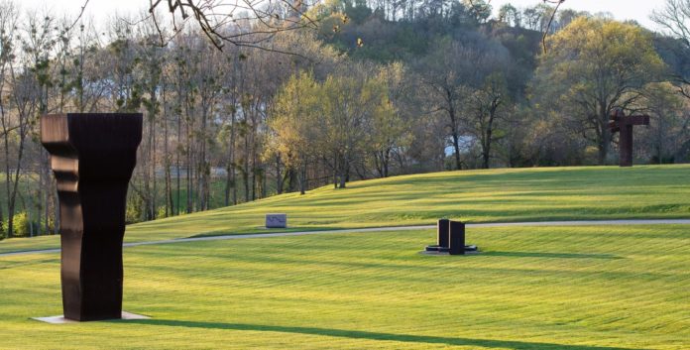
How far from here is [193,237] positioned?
3722 centimetres

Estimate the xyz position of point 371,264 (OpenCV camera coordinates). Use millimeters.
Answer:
(693, 2352, 26250)

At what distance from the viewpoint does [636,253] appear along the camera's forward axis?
82.5 feet

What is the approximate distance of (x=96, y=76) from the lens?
215 ft

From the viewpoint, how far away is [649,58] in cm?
6744

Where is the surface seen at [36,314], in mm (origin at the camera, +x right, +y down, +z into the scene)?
(-5355, 2424, 17266)

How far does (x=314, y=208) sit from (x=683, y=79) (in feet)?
102

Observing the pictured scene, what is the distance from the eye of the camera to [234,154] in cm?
7481

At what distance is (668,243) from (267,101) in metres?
50.2

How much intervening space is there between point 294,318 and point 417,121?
2256 inches

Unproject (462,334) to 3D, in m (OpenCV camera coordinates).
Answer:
(1.53, 2.08, 12.98)

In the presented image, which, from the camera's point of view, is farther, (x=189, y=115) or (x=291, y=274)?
(x=189, y=115)

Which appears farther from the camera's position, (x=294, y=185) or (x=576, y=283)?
(x=294, y=185)

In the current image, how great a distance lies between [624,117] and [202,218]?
2100 centimetres

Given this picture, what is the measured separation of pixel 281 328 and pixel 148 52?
54.2m

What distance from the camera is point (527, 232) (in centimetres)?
3042

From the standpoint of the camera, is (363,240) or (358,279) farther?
(363,240)

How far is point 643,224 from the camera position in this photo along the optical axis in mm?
30250

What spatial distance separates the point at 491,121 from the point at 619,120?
24940 mm

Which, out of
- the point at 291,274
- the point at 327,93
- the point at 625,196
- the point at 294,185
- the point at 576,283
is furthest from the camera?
the point at 294,185

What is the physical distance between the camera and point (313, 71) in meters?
71.6

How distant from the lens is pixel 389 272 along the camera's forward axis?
24.5 m

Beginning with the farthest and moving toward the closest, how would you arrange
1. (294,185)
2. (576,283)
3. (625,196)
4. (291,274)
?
1. (294,185)
2. (625,196)
3. (291,274)
4. (576,283)
